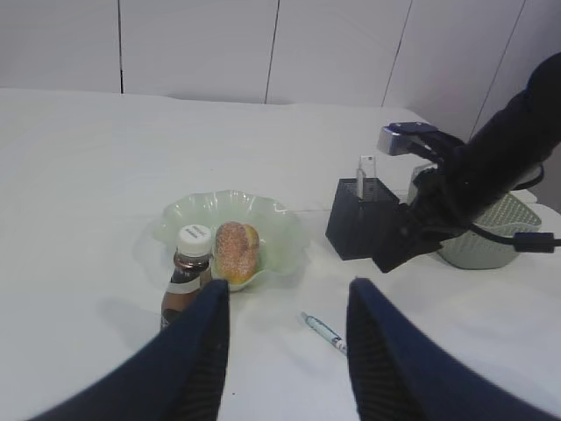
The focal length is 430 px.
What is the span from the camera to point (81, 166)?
32.21 inches

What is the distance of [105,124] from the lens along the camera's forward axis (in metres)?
0.998

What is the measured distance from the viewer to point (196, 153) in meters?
0.937

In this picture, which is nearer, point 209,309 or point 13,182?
point 209,309

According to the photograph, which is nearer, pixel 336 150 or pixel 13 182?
pixel 13 182

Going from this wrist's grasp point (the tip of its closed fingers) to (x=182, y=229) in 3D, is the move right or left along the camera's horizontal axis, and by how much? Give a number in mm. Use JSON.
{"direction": "left", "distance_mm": 96}

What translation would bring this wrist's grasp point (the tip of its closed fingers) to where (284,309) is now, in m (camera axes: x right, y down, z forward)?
(0.002, 0.117, 0.448)

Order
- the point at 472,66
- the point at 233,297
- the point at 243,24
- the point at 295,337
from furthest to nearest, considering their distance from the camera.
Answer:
the point at 472,66 > the point at 243,24 > the point at 233,297 > the point at 295,337

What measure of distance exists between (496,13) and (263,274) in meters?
1.230

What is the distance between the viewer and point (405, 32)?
1312 mm

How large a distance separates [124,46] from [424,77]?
0.922 m

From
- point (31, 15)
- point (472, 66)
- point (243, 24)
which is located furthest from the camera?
point (472, 66)

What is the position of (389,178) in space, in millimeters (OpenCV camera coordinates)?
(244, -40, 973)

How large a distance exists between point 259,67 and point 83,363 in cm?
96.4

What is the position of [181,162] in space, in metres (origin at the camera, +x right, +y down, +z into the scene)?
(-0.207, -0.069, 0.887)

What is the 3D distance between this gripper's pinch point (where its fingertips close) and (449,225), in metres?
0.389

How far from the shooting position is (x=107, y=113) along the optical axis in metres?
1.054

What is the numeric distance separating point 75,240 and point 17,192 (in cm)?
17.2

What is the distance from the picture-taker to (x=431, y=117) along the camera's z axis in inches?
59.64

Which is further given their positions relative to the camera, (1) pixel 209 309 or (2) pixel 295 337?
(2) pixel 295 337

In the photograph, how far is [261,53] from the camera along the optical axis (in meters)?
1.219

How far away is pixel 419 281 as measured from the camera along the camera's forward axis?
2.162 ft

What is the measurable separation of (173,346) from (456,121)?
1.636 m

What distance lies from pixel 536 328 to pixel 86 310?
599 millimetres

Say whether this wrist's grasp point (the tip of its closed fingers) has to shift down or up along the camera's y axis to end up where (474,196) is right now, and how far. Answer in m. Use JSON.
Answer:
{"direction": "up", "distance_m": 0.031}

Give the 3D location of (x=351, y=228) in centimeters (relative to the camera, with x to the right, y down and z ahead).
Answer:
(10.6, 4.9, 65.5)

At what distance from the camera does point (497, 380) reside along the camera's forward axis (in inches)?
20.44
